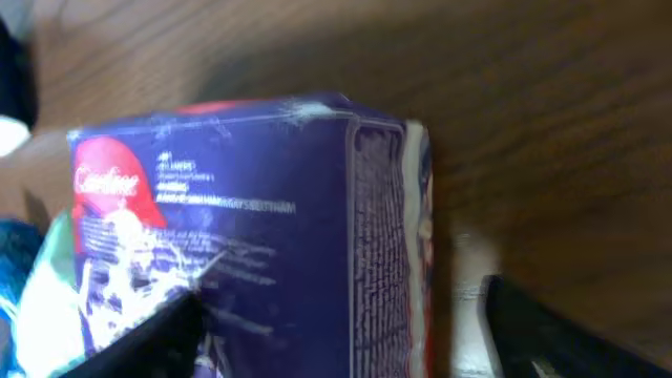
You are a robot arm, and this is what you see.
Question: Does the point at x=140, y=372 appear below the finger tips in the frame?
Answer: yes

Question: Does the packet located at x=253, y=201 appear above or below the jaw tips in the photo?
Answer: above

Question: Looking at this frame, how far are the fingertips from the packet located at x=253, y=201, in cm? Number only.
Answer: 3.9

